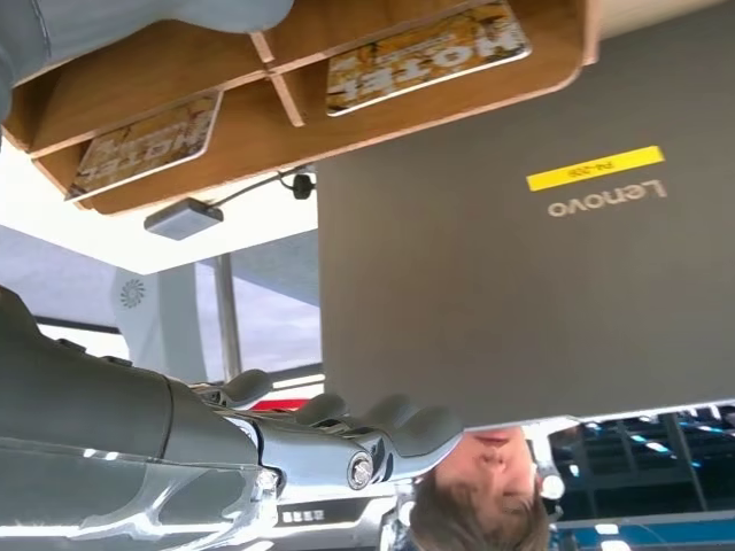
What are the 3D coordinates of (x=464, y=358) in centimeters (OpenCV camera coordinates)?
(5.1, 4.4, 26.9)

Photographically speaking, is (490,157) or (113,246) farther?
(113,246)

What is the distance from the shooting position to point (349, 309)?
0.304m

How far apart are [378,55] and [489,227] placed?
6.82 inches

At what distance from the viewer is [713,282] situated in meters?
0.252

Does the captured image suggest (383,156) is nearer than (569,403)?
No

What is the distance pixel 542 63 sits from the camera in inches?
6.44

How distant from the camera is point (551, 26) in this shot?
165 mm

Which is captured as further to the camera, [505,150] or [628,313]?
[505,150]

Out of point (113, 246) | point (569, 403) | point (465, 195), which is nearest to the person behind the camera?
point (569, 403)

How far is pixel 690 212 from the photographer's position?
0.890 feet

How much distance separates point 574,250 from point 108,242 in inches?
18.67

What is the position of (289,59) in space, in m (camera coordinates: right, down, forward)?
(-0.025, -0.069, 0.156)

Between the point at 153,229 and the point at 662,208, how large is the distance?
0.429 metres

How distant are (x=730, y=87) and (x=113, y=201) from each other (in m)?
0.335

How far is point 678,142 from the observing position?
0.293 m

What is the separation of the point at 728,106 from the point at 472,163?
14.0 centimetres

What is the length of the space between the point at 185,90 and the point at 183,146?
31 mm

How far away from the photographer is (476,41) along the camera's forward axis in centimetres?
13.7

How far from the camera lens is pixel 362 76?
0.466 ft

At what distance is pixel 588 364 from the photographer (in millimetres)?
249

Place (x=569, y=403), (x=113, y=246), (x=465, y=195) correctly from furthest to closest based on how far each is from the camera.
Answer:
1. (x=113, y=246)
2. (x=465, y=195)
3. (x=569, y=403)

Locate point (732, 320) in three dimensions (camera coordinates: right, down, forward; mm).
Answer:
(168, 21, 241)
